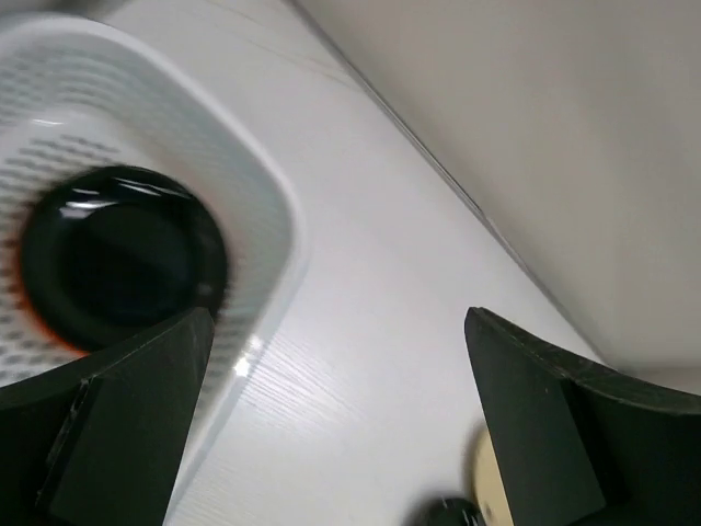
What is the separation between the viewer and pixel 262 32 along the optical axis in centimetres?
48.6

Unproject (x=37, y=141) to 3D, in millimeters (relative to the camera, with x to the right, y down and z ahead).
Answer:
(-236, -95, 317)

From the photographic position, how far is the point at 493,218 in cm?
73.0

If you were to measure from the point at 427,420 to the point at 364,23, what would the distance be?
50.6 centimetres

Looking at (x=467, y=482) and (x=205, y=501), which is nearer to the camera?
(x=205, y=501)

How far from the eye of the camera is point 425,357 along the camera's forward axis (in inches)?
21.62

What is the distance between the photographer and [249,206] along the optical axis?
370 mm

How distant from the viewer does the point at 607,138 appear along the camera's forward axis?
545 millimetres

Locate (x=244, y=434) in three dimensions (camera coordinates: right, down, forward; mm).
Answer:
(-96, 146, 376)

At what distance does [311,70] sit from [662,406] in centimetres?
54.1

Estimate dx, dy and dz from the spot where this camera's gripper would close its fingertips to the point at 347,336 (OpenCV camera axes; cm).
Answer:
(-0.1, 5.9, 32.5)

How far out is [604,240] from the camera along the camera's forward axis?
682mm

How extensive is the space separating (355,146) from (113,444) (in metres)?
0.500

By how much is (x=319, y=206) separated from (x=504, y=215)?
371mm

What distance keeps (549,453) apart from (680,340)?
933 millimetres

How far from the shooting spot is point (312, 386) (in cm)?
43.2

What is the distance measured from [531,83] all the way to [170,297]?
48.2cm

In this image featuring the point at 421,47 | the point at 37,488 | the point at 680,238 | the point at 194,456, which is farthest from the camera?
the point at 680,238

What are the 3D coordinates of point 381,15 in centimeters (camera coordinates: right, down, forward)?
(3.5, -31.4, 52.7)

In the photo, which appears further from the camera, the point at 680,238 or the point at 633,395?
the point at 680,238

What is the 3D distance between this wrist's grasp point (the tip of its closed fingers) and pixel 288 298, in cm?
19.3

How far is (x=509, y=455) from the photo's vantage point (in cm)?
11.0

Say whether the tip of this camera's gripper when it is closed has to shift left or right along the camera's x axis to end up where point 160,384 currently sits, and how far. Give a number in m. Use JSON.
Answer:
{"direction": "left", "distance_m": 0.044}

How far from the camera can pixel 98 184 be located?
0.313 m

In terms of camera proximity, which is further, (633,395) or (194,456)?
(194,456)

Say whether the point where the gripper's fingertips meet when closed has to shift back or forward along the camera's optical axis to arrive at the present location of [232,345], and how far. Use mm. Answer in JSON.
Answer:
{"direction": "forward", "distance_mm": 168}

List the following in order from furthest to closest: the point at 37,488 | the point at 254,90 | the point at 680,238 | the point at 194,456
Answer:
the point at 680,238 → the point at 254,90 → the point at 194,456 → the point at 37,488
